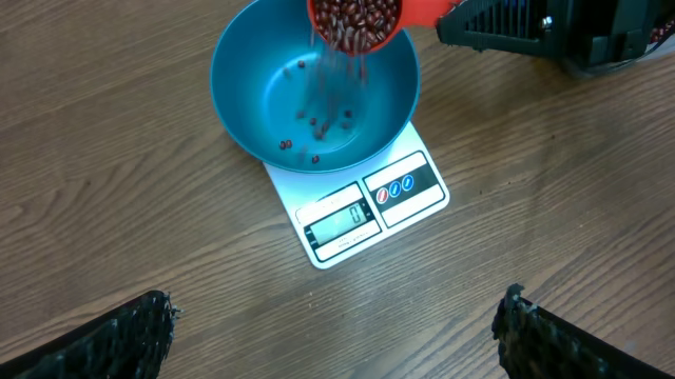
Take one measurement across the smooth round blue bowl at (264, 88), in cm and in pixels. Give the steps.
Physical size ≈ 16.4 cm
Edges: (213, 59), (408, 120)
Size in pixels = √((408 - 213)² + (120 - 59)²) = 204 px
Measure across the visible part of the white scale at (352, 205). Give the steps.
Physical size ≈ 15.3 cm
Edges: (290, 219), (427, 150)
Size in pixels = √((427 - 290)² + (219 - 150)²) = 153 px
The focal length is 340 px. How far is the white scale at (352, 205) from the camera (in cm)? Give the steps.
Distance from the camera = focal length · physical size / size in pixels = 340 · 15.3 / 153 = 34.0 cm
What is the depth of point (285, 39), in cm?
32.7
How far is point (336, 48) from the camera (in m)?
0.239
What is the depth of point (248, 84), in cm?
31.6
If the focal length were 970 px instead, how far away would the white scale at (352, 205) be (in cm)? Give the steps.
Distance from the camera = focal length · physical size / size in pixels = 970 · 15.3 / 153 = 97.0 cm
